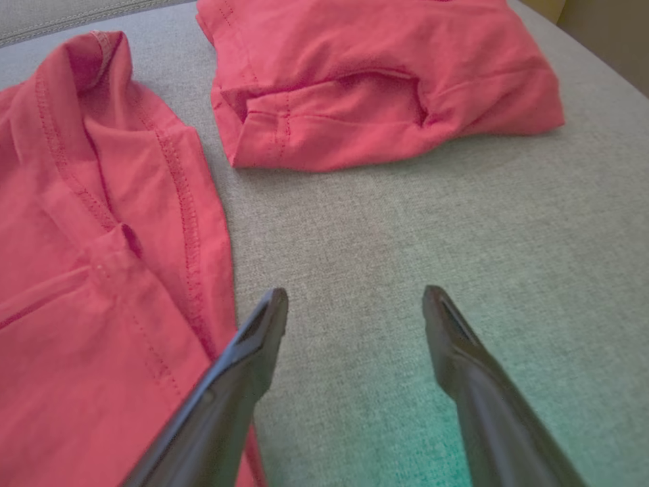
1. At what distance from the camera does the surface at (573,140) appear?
162 mm.
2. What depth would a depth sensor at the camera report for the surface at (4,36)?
404 mm.
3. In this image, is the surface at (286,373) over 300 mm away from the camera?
No.
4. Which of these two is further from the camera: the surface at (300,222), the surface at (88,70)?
The surface at (88,70).
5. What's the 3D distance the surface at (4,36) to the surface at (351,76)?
488 mm.
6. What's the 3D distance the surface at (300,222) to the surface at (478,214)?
75 mm.
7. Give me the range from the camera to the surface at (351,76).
152 mm.
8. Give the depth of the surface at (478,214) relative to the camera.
138 mm.
